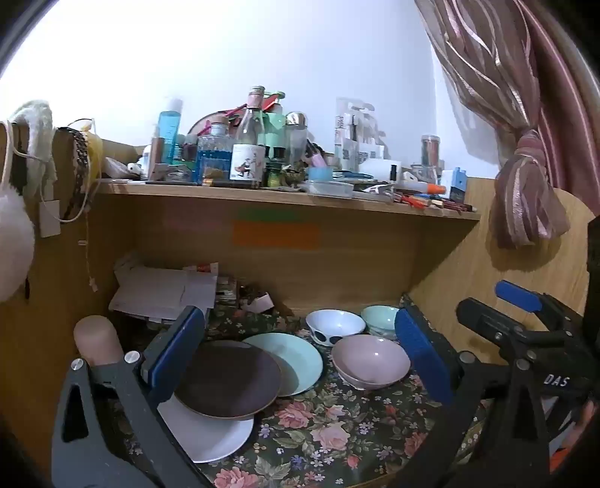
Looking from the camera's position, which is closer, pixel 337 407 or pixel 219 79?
pixel 337 407

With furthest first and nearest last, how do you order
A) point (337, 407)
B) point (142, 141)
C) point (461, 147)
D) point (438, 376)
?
point (461, 147), point (142, 141), point (337, 407), point (438, 376)

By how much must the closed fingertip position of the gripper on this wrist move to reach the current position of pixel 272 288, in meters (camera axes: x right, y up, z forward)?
(-0.065, -0.081, 0.442)

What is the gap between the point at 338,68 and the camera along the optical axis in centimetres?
46.7

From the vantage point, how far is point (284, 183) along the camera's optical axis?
0.35 metres

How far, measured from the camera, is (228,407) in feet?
0.90

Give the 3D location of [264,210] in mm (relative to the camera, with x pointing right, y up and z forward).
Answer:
(-77, 74, 520)

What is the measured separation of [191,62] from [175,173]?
364mm

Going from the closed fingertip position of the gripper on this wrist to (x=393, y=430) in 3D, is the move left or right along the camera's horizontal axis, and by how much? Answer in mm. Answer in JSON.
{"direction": "right", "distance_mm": 150}

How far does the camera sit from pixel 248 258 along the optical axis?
1.775 ft

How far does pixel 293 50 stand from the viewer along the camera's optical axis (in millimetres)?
435

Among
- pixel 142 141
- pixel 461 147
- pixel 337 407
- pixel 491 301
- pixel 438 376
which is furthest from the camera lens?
pixel 461 147

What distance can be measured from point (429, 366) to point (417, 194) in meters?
0.40

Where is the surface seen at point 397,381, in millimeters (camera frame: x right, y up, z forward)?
(196, -275, 364)

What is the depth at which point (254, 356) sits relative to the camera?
39.5 cm

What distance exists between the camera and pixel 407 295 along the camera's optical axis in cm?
63.3

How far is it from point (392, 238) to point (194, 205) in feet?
1.69

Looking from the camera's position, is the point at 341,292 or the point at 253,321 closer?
the point at 253,321

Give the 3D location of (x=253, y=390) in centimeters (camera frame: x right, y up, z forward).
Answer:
(-7.4, -24.0, 31.2)

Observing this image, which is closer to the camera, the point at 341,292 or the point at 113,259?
the point at 113,259

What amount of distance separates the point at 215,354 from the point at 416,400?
0.40 m

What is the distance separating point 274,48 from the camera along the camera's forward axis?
0.43 metres

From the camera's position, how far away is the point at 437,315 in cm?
50.6

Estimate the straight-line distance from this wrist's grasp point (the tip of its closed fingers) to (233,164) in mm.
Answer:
257

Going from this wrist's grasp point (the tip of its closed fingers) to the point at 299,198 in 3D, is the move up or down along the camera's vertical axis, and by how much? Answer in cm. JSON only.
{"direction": "up", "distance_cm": 9.5}

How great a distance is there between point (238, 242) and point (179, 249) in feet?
0.50

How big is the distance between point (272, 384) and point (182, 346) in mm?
312
